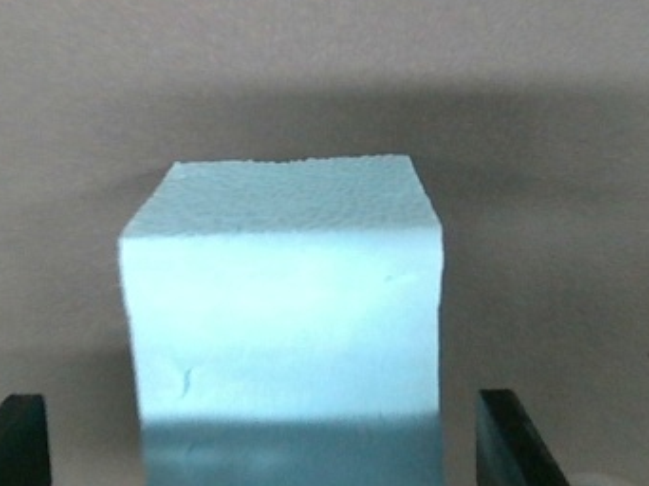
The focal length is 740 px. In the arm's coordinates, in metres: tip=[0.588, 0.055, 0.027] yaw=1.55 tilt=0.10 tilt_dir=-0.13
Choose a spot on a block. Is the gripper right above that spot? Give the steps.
Block: pixel (281, 281)
Going straight down, the gripper lands at: (265, 440)
Gap right in the image ≈ 0.007 m
Gap up in the image ≈ 0.050 m
Image right, in the arm's axes = (cos(yaw), sin(yaw)) = (cos(1.55), sin(1.55)) = (0.021, 1.000)
Image up, in the arm's axes = (-sin(yaw), cos(yaw)) = (-1.000, 0.021)
Move = gap right × image right + gap up × image up = 0.007 × (0.021, 1.000) + 0.050 × (-1.000, 0.021) = (-0.050, 0.008) m
Goal = tip + move = (0.588, 0.055) + (-0.050, 0.008) = (0.538, 0.063) m
Length of the move = √((-0.050)² + 0.008²) = 0.051 m
Lined up (within 0.02 m)? 0.051 ≥ 0.02, so no
